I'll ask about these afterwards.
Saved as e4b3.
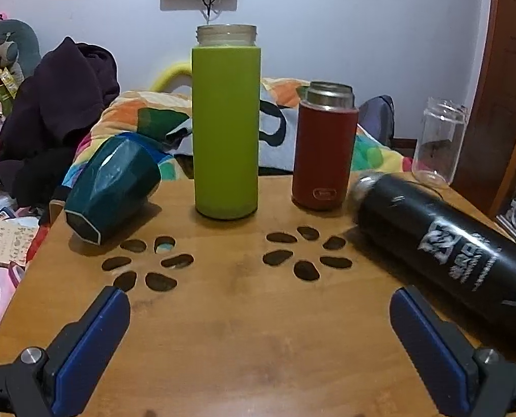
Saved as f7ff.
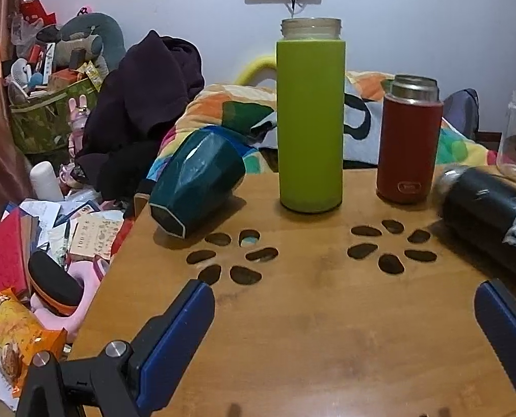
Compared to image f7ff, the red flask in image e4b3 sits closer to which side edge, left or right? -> left
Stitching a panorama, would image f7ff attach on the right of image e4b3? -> no
